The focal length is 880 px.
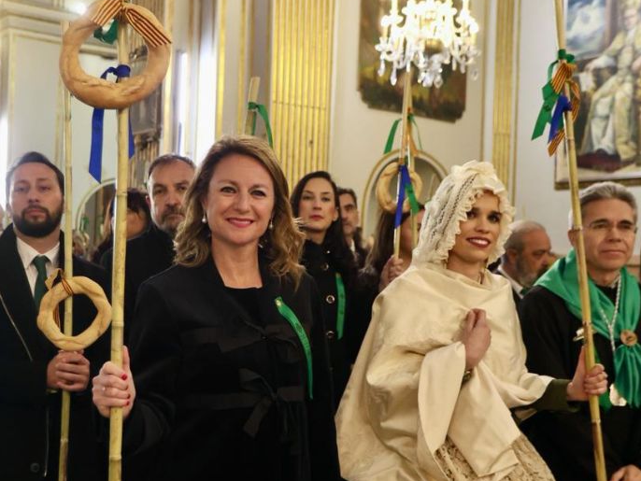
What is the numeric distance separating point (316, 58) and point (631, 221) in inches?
208

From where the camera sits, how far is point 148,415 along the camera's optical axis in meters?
1.89

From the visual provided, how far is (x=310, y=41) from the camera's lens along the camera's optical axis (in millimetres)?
7660

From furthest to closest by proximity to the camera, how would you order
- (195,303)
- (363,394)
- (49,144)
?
(49,144)
(363,394)
(195,303)

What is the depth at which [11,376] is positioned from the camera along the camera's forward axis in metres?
2.57

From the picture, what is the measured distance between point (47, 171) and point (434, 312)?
1319 millimetres

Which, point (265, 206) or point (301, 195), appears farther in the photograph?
point (301, 195)

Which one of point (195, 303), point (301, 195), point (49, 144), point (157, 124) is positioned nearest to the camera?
point (195, 303)

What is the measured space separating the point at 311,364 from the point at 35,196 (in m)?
1.19

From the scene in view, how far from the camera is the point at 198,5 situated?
24.5 feet

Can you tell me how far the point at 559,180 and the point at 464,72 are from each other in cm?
159

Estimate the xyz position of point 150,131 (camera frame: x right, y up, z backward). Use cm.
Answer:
(-149, 96, -769)

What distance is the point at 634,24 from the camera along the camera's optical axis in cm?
858

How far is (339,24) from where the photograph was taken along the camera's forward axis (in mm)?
8407

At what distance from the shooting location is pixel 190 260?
209 centimetres

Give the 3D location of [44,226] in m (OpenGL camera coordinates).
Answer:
(-0.89, 0.05, -2.80)

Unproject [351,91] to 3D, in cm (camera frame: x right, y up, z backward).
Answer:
(30, 144, -853)

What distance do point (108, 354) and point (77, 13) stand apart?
9.85m

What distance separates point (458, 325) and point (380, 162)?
522 centimetres

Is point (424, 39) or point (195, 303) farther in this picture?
point (424, 39)

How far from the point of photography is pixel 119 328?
1824mm

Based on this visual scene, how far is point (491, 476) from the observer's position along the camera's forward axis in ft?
7.62
